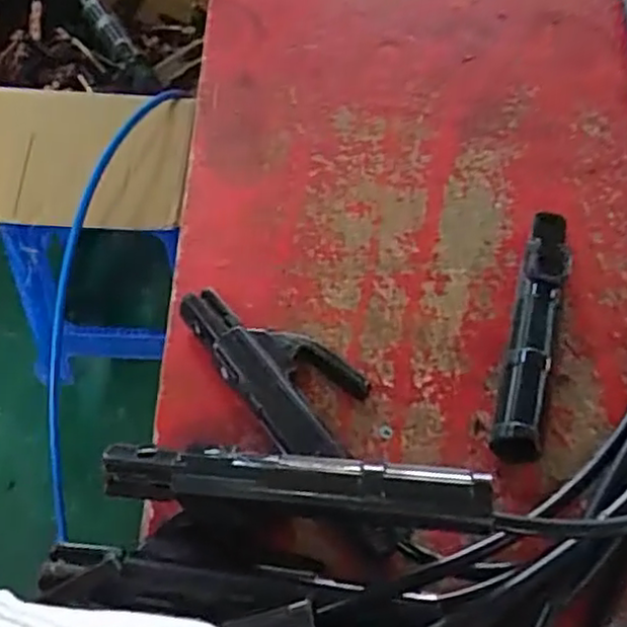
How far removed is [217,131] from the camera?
1.885 feet

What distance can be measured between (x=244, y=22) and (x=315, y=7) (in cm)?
7.5

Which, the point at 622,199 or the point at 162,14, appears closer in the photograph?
the point at 622,199

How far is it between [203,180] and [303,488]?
0.283 meters

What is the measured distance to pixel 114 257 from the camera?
144.9 cm

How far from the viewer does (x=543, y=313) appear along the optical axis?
0.436 metres

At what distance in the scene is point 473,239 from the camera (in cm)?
50.9

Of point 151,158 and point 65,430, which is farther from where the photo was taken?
point 65,430

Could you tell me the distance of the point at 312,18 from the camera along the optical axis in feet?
2.213

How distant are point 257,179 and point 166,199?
18.3 cm

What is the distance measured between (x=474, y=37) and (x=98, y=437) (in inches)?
36.99

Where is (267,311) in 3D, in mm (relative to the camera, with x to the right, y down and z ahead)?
(-31, -1, 470)

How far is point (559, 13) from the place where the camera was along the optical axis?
67.3cm

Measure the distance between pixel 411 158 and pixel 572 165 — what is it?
12.5 centimetres

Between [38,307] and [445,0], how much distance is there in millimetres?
768

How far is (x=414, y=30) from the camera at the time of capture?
0.650m

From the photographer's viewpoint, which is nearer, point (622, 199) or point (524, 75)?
point (622, 199)

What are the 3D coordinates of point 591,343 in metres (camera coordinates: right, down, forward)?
(0.180, 0.020, 0.459)

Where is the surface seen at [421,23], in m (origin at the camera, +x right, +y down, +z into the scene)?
(0.100, -0.267, 0.655)

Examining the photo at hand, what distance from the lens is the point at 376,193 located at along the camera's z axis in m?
0.535

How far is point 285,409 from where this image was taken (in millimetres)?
394

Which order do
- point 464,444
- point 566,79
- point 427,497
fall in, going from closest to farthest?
point 427,497 < point 464,444 < point 566,79

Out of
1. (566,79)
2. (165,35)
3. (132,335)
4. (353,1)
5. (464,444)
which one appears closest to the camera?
(464,444)
